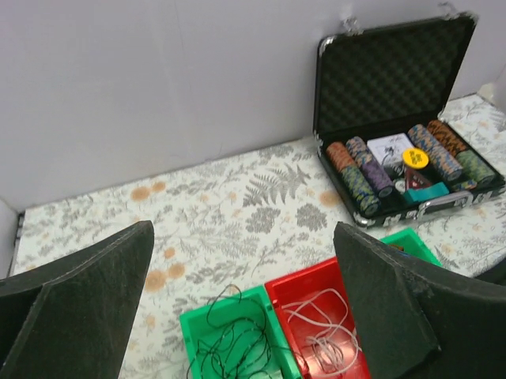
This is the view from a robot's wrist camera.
- How far into the scene is the green tray near (198, 332), counting from the camera, in centimetres? Format: JSON
- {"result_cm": 43.6}
- Left or right: which way must the jaws travel to line up with the green tray near (198, 332)? Format: JSON
- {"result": "left"}
